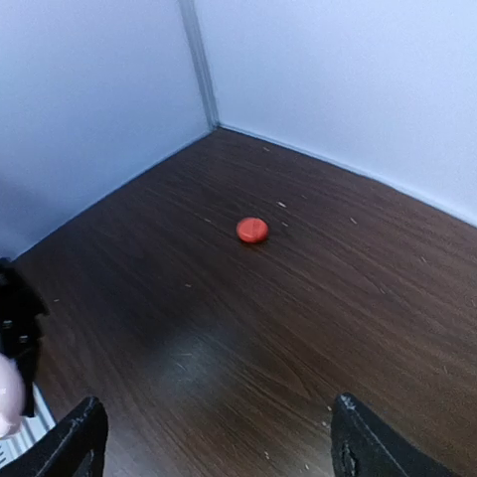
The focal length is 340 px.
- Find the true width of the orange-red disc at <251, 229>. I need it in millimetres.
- 52 millimetres.
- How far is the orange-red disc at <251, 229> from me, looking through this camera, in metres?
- 0.568 metres.
